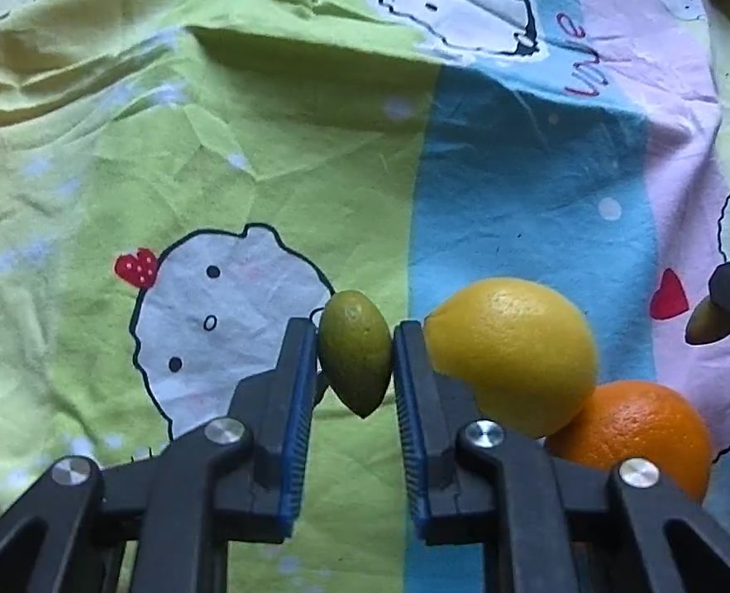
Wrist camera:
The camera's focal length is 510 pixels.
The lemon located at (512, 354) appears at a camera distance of 13.4cm.
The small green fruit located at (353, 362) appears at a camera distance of 11.4cm.
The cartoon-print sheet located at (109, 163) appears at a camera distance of 14.2cm.
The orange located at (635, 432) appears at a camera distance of 13.5cm.
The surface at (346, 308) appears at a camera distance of 11.9cm.
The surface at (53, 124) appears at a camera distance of 15.7cm.
